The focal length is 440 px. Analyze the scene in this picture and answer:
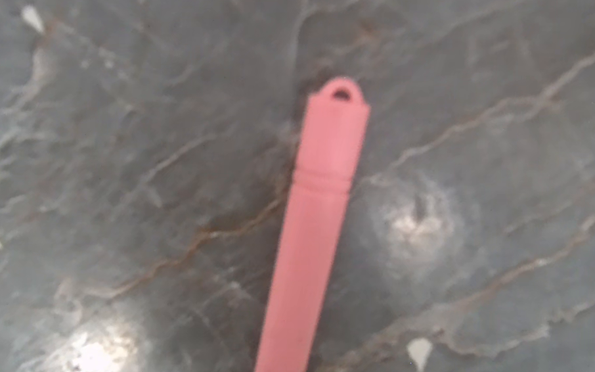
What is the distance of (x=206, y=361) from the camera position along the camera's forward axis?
0.258 feet

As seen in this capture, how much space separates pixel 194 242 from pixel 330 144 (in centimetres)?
2.7

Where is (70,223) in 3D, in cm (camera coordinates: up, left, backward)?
(-0.6, 3.7, -7.0)

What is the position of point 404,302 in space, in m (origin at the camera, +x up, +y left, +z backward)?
(-0.020, -0.019, -0.078)

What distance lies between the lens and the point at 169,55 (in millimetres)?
64

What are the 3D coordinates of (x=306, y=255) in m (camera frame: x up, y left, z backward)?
(-0.011, -0.001, -0.070)

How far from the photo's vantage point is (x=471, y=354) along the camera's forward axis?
0.271ft

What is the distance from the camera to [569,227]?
76 mm

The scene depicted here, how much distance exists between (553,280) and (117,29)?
0.080 metres

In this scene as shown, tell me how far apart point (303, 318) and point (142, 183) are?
0.110ft

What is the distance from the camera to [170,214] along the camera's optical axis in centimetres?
7.1

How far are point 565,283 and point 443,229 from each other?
0.99 inches

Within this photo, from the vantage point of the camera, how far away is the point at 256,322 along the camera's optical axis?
0.077 meters

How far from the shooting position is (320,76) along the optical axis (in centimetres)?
6.7

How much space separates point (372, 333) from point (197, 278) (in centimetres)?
3.3

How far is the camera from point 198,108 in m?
0.067

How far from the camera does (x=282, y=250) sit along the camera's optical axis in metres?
0.072

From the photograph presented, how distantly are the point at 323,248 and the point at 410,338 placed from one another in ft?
0.084
